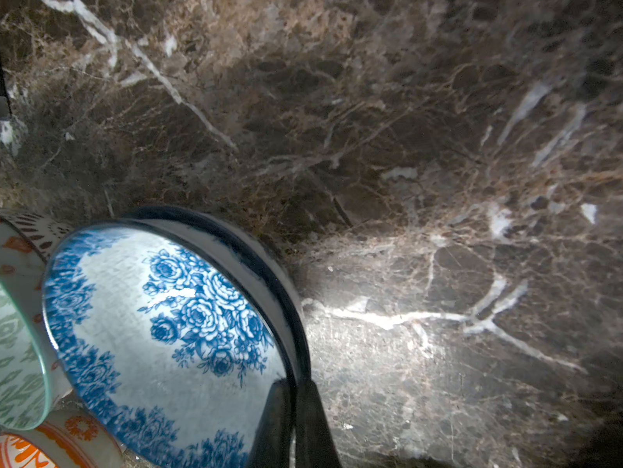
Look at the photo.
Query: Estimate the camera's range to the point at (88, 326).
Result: The point at (88, 326) sits about 11.8 centimeters away.
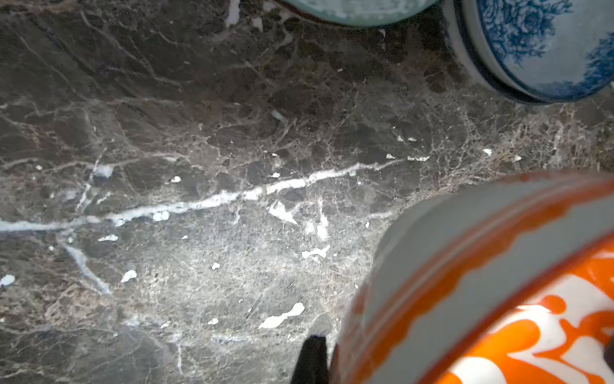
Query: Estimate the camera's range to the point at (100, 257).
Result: The point at (100, 257) sits about 19.4 centimeters away.
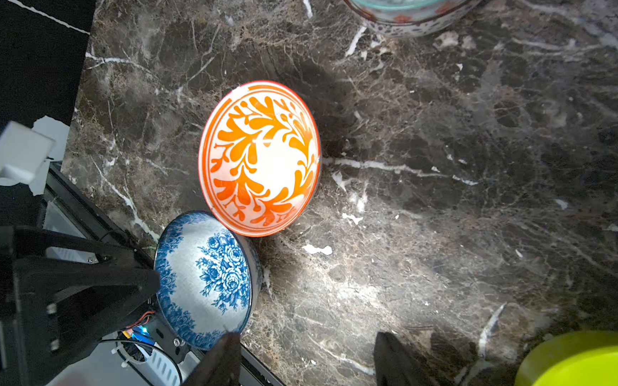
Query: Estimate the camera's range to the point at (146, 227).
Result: The point at (146, 227) sits about 32.3 centimeters away.
